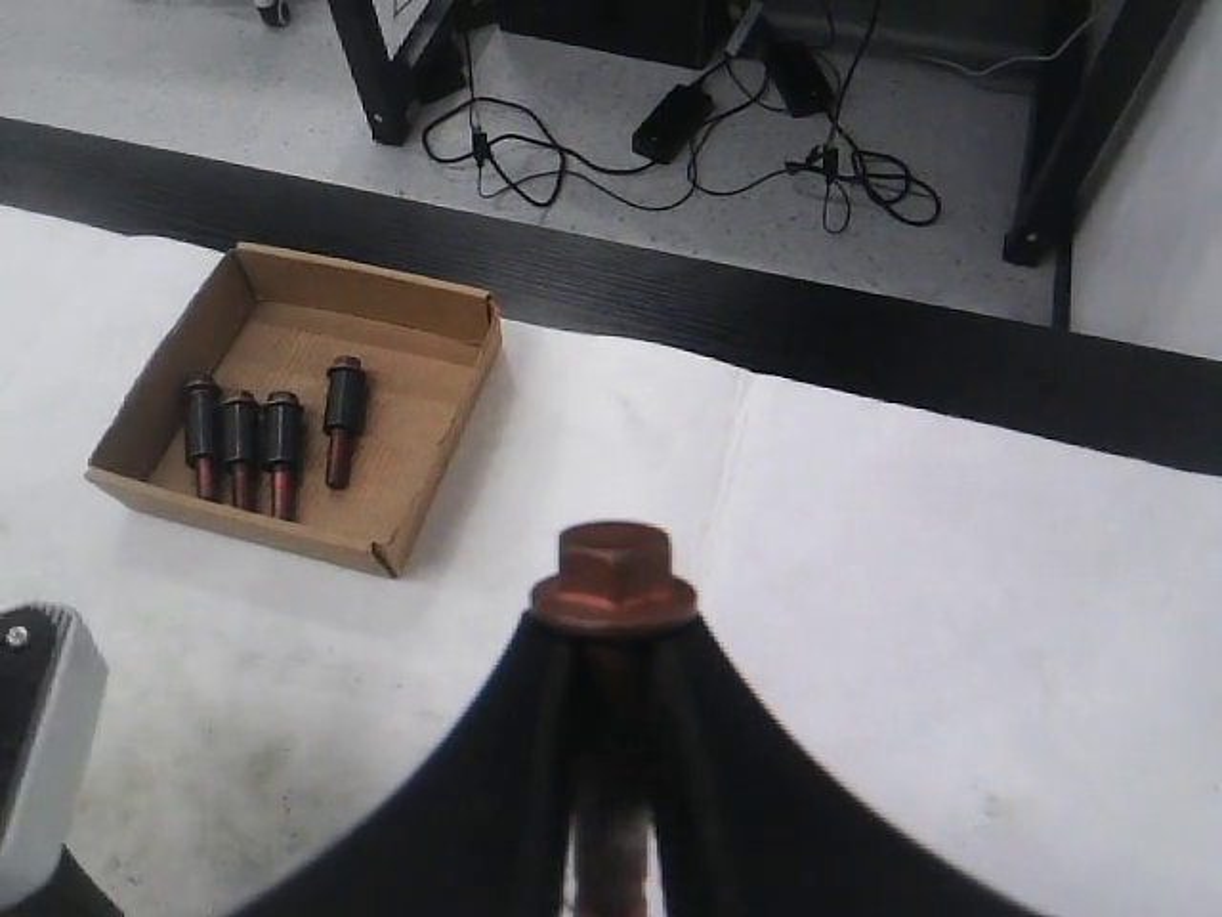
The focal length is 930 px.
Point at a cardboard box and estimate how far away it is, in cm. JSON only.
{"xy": [434, 434], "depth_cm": 50.1}
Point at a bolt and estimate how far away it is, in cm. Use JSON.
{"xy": [615, 570], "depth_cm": 10.7}
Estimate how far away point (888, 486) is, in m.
0.47
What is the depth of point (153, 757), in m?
0.42
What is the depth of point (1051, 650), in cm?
42.7
